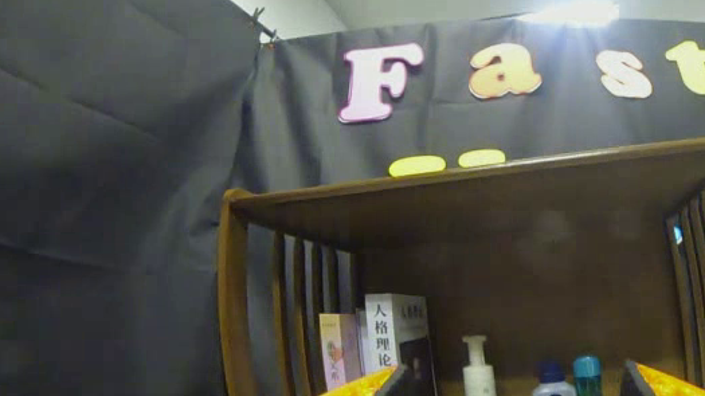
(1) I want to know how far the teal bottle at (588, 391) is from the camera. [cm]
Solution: 47.6
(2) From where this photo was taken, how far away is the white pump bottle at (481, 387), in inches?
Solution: 21.2
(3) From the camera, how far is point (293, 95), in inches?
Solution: 57.3
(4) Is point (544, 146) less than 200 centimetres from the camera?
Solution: Yes
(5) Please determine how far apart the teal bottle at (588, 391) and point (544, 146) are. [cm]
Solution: 90.2
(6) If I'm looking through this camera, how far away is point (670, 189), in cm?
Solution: 42.6
